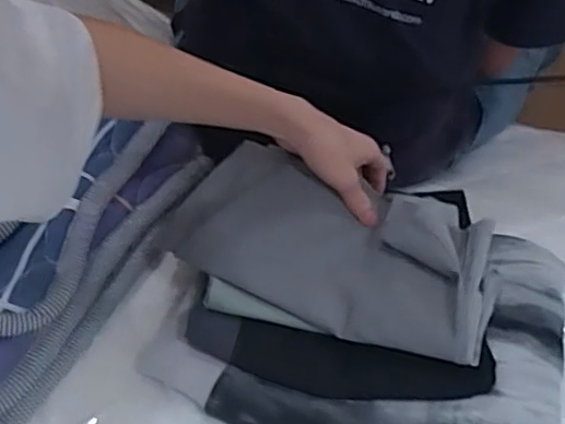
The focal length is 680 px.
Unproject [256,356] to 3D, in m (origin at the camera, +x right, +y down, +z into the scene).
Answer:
(-0.022, 0.123, 0.572)

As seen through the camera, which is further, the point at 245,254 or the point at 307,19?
the point at 307,19

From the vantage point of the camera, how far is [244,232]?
1.929 feet

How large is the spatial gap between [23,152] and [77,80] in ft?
0.25

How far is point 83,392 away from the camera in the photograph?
22.63 inches

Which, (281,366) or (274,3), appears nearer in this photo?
(281,366)

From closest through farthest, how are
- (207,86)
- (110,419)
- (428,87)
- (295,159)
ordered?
1. (207,86)
2. (110,419)
3. (295,159)
4. (428,87)

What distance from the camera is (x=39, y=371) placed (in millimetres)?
554

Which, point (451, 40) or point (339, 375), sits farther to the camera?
point (451, 40)

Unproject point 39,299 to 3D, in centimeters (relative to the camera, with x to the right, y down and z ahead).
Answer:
(-20.4, 7.4, 56.0)

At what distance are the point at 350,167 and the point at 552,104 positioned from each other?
1742 mm

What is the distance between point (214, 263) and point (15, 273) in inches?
6.55

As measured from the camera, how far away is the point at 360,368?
0.56 meters

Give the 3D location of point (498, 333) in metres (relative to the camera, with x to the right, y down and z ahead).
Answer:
(0.189, 0.106, 0.598)

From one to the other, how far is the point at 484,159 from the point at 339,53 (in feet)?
1.12

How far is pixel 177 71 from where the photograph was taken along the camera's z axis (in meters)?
0.49

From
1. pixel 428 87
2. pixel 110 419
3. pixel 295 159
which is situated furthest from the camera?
pixel 428 87

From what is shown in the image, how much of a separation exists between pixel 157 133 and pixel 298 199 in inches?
7.44

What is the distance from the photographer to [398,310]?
0.56m

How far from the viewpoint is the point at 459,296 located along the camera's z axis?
1.768 feet

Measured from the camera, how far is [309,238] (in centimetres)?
59.2

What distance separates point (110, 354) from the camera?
23.59 inches

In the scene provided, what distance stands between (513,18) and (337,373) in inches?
18.06
